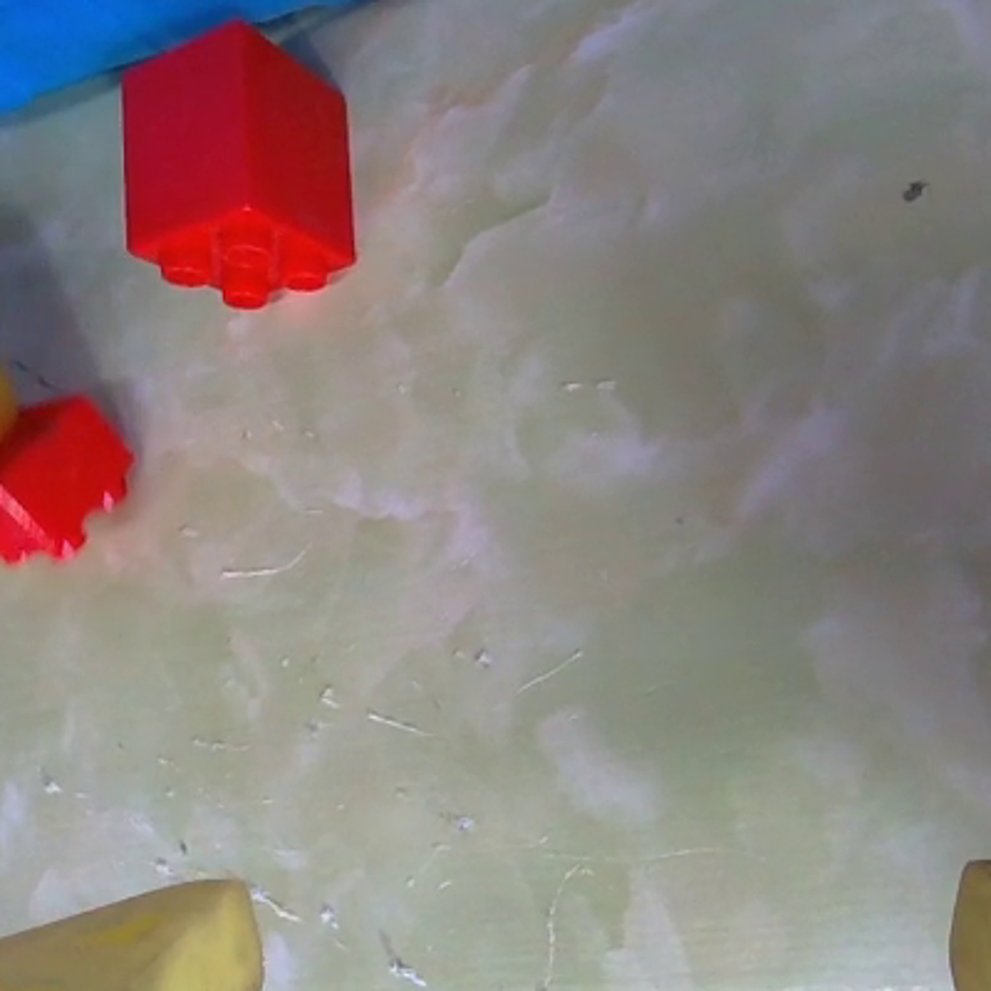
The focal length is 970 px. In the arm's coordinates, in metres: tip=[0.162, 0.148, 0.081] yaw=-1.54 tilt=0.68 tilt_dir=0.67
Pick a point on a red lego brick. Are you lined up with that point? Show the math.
Red lego brick: at (236, 132)
Where the gripper would land if lowered vertically: (798, 799)
Offset right in the image ~ -0.088 m
Offset up in the image ~ 0.122 m
Image right, in the arm's axes = (cos(yaw), sin(yaw)) = (cos(-1.54), sin(-1.54)) = (0.031, -1.000)
Image up, in the arm's axes = (-sin(yaw), cos(yaw)) = (1.000, 0.031)
Move = offset right * image right + offset up * image up = -0.088 * (0.031, -1.000) + 0.122 * (1.000, 0.031) = (0.119, 0.092) m
New position = tip + move = (0.162, 0.148) + (0.119, 0.092) = (0.281, 0.240) m
Distance to move = sqrt(0.119**2 + 0.092**2) = 0.150 m
Lined up (within 0.02 m)? 0.150 >= 0.02, so no
